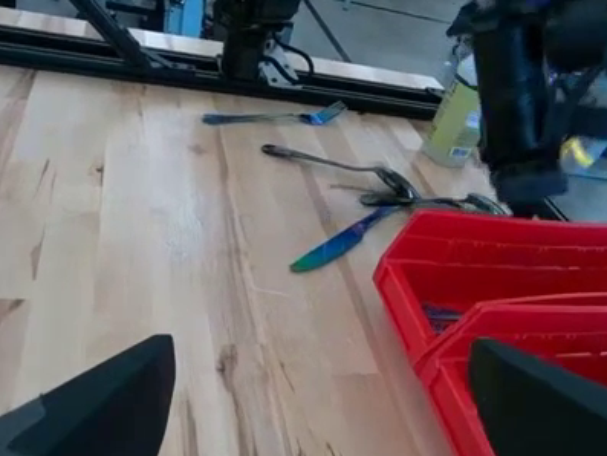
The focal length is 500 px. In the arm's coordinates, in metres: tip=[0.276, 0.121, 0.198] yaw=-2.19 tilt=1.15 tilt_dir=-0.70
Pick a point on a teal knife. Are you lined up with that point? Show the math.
Teal knife: pixel (338, 242)
Going straight down, the gripper lands: below the picture
Offset right in the picture ≈ 0.093 m
Offset up in the picture ≈ 0.309 m
Picture right, in the arm's axes = (cos(yaw), sin(yaw)) = (cos(-2.19), sin(-2.19)) = (-0.580, -0.814)
Picture up, in the arm's axes = (-sin(yaw), cos(yaw)) = (0.814, -0.580)
Move = offset right × picture right + offset up × picture up = 0.093 × (-0.580, -0.814) + 0.309 × (0.814, -0.580) = (0.198, -0.255) m
Target = tip + move = (0.276, 0.121) + (0.198, -0.255) = (0.474, -0.134) m
Distance to move = √(0.198² + (-0.255)²) = 0.323 m
Lined up (within 0.02 m)? 0.323 ≥ 0.02, so no
